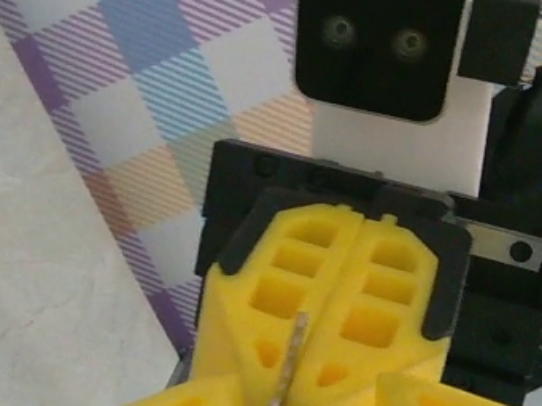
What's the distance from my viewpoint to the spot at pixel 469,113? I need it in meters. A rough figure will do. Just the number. 0.16
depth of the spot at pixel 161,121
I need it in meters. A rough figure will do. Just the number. 0.74
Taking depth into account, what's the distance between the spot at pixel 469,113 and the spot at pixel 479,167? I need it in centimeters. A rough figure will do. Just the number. 2
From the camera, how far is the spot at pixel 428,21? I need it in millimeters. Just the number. 144
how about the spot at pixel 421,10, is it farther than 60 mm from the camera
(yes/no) Yes.
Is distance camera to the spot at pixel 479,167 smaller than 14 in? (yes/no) Yes.
